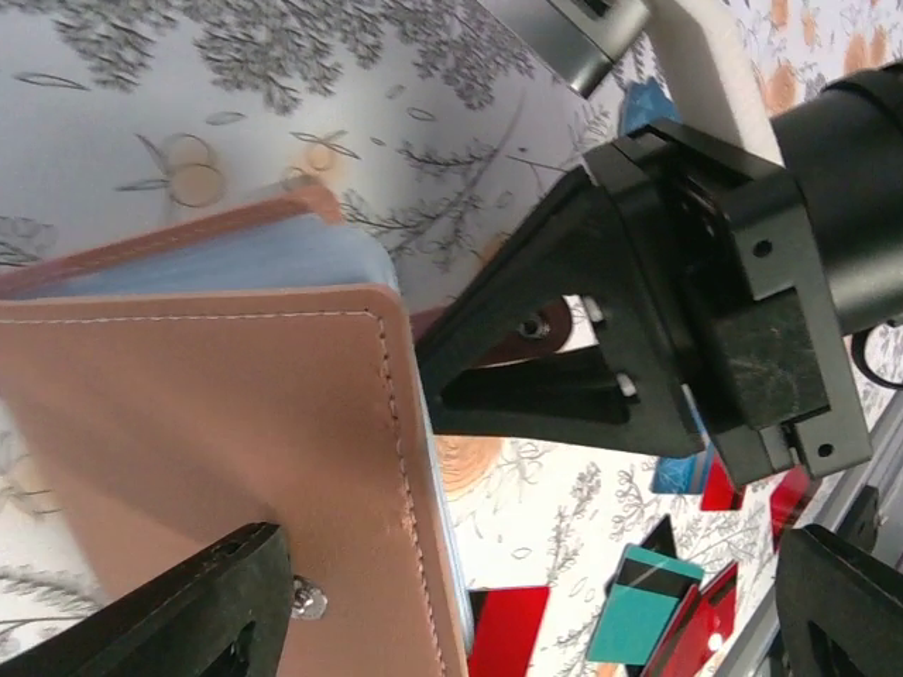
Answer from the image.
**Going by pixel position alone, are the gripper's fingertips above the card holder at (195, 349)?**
no

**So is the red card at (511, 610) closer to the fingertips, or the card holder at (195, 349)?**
card holder

